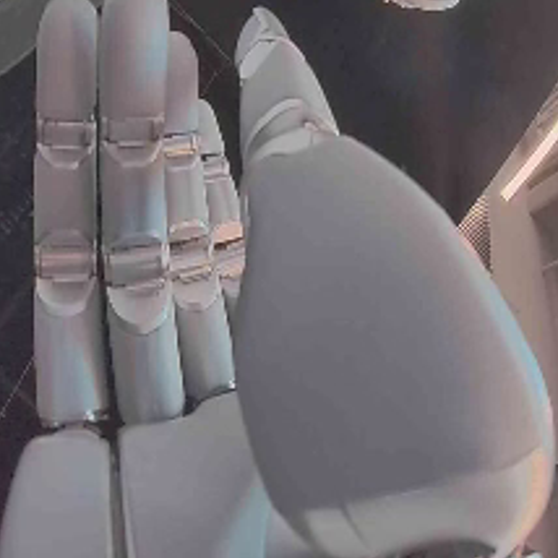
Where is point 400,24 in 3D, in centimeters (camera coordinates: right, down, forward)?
(38.1, -62.2, 92.1)

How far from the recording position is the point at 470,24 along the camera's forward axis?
88.6 centimetres

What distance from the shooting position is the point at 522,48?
90.0 cm

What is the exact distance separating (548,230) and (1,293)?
328.5 centimetres

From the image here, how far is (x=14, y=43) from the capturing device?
0.200m

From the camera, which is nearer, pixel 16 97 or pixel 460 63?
pixel 16 97

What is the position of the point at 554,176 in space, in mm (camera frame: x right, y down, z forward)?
(2179, -538, 2202)

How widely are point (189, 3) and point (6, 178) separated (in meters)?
0.686

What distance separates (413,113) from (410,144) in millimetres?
102

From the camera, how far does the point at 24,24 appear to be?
0.648 feet

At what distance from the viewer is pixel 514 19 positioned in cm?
84.9

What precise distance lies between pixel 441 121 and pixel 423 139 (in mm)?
86

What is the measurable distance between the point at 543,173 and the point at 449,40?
2.024m

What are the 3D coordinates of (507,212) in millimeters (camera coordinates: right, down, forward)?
(1574, -300, 2098)

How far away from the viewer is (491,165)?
46.59 inches

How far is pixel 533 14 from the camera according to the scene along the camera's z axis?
827 millimetres

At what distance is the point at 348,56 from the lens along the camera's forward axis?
100.3 cm

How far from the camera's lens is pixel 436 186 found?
1.253 metres

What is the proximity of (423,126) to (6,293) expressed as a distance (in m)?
1.259
